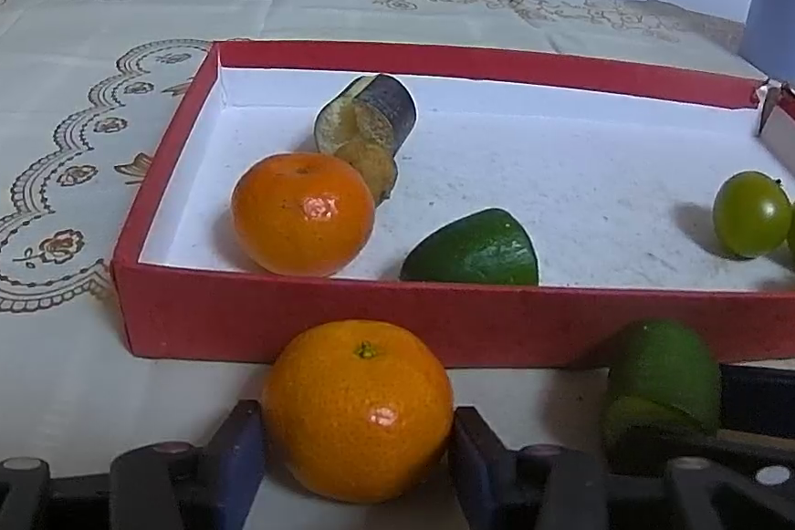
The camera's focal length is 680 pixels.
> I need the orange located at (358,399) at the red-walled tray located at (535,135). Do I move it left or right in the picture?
right
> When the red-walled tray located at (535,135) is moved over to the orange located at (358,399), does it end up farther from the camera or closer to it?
closer
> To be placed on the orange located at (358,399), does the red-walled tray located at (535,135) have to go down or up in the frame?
down
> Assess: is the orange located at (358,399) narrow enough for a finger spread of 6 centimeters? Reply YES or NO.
YES
